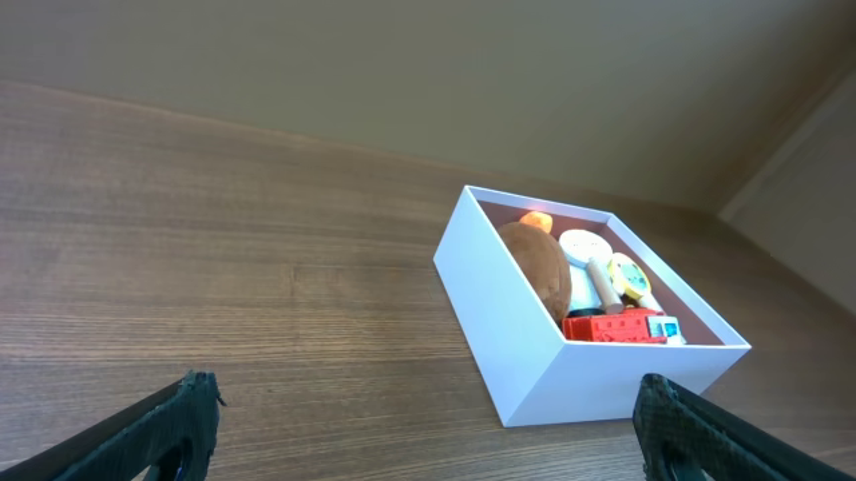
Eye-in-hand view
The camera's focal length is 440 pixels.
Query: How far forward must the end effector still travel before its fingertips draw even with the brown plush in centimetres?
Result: approx. 26.1 cm
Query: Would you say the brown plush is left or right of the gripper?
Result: right
